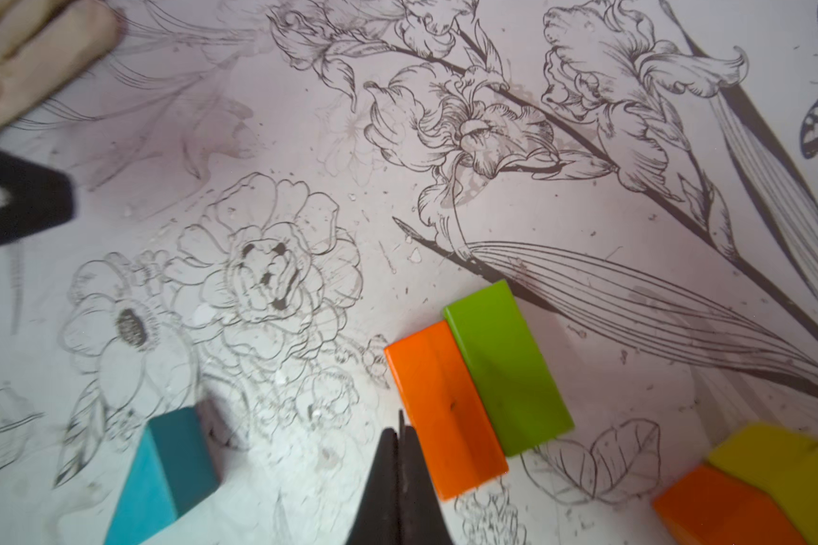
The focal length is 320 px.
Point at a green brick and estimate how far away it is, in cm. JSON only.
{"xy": [505, 362], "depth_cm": 13.1}
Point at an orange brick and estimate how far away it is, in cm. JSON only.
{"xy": [460, 447], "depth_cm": 12.7}
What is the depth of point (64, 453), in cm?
17.0
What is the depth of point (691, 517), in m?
0.125
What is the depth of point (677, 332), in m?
0.154
